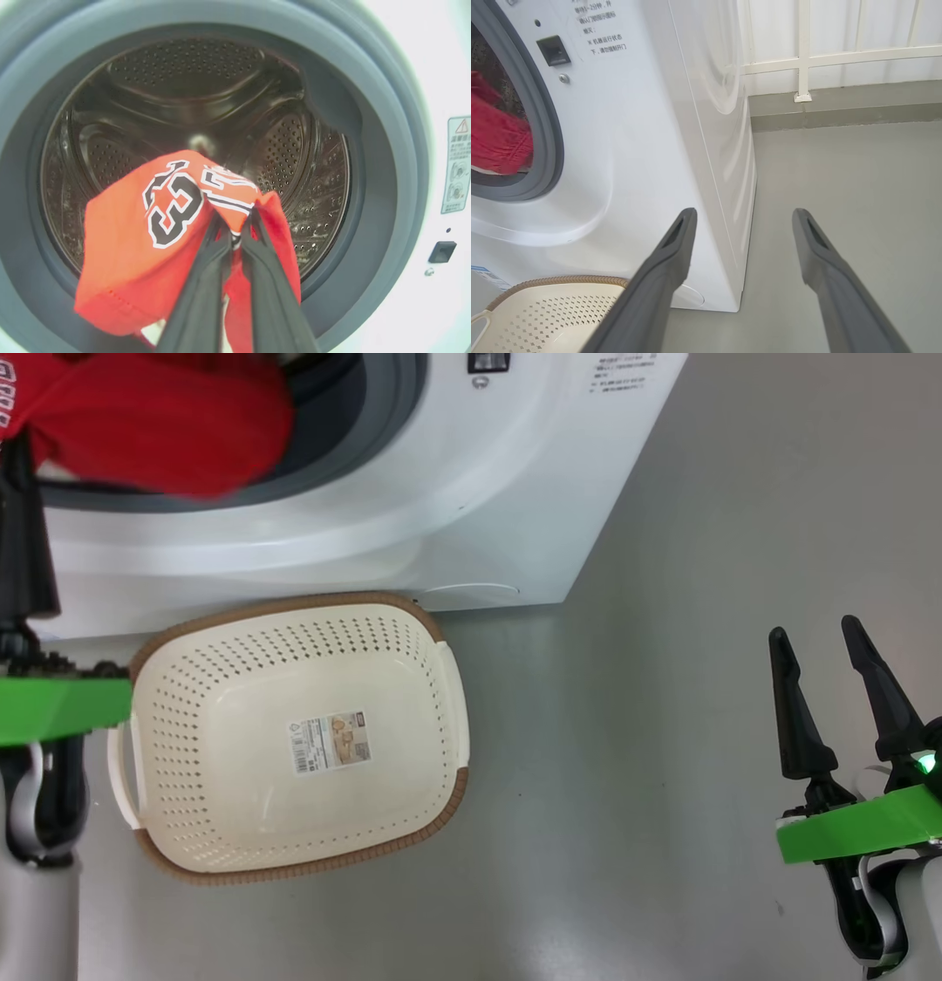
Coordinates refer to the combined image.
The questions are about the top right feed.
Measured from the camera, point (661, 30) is 19.7 centimetres away.
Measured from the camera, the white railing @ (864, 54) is 93.6 centimetres away.
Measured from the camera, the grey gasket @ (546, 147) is 29.3 centimetres away.
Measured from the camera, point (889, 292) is 40.0 centimetres away.
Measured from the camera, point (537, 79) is 24.9 centimetres away.
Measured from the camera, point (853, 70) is 108.5 centimetres away.
